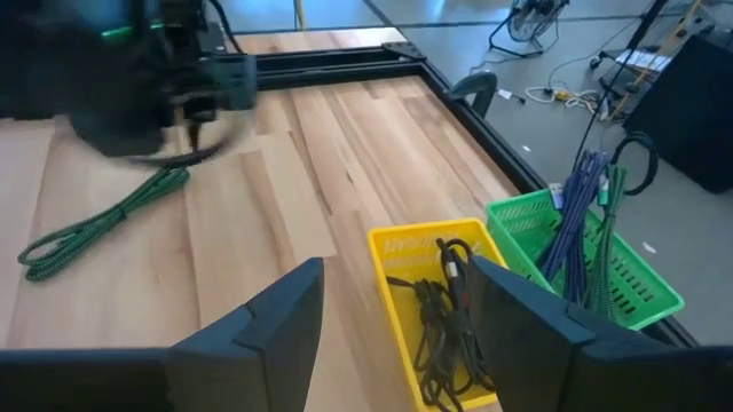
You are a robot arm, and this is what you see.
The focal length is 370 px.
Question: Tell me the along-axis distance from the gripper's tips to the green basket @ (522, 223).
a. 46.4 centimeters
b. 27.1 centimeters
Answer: b

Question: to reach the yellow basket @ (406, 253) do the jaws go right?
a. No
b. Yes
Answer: b

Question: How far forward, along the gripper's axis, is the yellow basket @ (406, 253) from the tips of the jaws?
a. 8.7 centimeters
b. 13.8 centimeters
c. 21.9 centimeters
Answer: c

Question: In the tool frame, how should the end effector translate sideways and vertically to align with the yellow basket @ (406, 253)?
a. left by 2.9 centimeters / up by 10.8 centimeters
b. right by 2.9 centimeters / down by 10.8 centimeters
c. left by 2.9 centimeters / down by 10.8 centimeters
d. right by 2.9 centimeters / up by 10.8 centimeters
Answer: b

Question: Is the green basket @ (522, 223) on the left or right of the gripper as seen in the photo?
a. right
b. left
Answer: a

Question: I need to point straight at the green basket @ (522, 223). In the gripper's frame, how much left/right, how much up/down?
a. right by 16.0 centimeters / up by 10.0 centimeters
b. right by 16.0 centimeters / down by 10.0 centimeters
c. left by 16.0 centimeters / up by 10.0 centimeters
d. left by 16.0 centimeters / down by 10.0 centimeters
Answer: b

